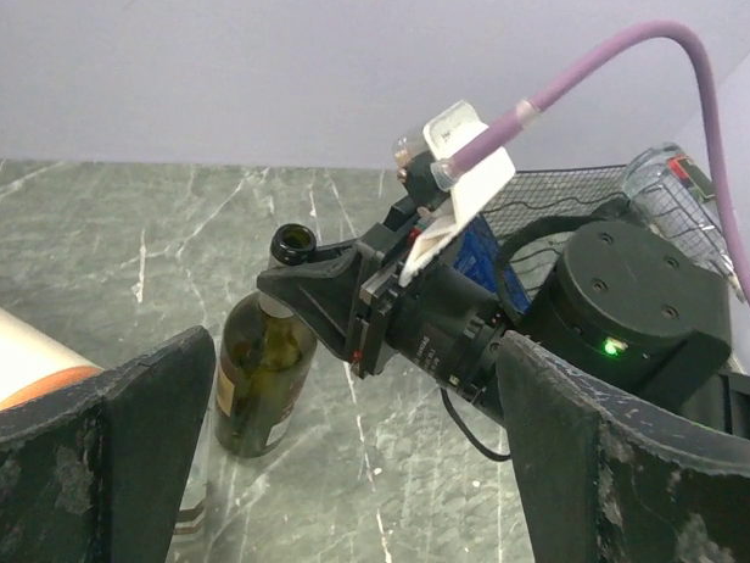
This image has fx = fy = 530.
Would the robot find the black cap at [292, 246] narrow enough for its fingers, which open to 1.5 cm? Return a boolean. false
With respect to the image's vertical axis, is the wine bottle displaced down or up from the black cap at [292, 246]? down
